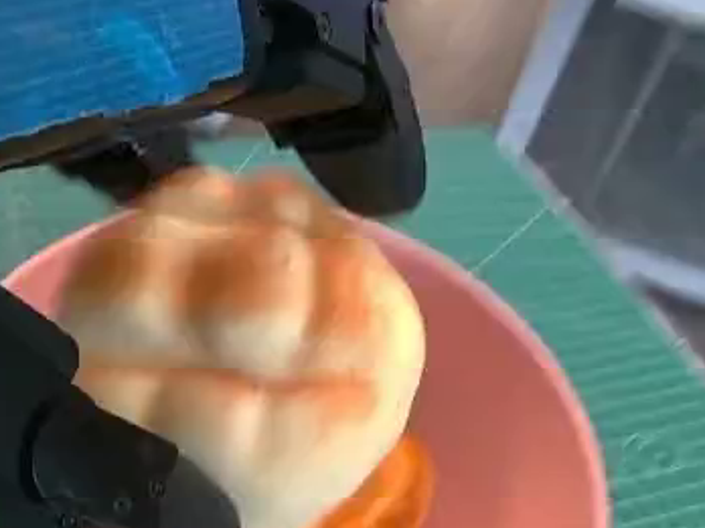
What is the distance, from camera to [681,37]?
1.103 meters

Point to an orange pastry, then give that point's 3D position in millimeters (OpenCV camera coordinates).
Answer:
(371, 522), at (6, 84, 255)

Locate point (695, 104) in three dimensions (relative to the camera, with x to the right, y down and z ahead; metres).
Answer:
(0.463, -0.216, 1.149)

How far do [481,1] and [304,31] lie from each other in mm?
2050

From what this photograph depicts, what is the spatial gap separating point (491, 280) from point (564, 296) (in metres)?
0.042

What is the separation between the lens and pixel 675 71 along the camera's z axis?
113.2 centimetres

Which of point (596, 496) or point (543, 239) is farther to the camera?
point (543, 239)

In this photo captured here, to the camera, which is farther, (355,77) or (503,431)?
(503,431)

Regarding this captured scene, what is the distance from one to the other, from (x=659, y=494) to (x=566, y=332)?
0.320ft

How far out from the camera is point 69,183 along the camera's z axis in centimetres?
42.5

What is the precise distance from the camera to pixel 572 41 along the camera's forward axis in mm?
1154

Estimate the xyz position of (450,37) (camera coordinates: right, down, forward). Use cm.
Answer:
(22.0, -51.9, 189.5)

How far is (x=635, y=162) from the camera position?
123.6 centimetres

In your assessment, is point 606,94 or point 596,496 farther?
point 606,94

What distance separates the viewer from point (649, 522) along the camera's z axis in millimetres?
350

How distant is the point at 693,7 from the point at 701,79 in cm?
17.4

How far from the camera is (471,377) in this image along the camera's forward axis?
0.286 meters

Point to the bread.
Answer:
[248,346]

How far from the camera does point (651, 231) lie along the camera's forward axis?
1.299 meters
